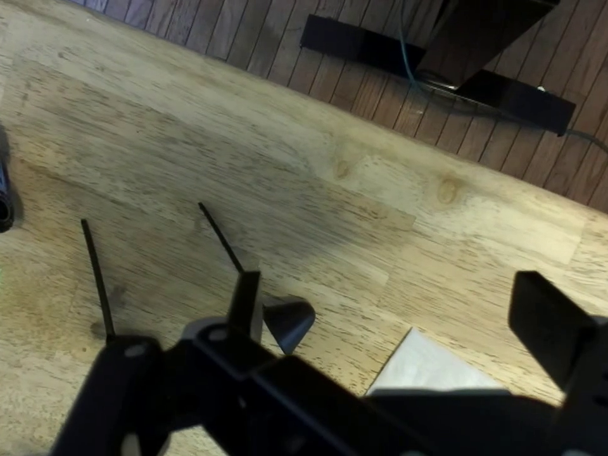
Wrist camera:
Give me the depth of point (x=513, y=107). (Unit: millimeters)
1066 mm
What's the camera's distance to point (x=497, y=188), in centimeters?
29 cm
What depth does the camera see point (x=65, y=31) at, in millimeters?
297 mm
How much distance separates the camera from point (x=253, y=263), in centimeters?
30 cm
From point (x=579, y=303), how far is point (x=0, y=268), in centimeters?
38 cm
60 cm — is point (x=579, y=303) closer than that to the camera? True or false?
True
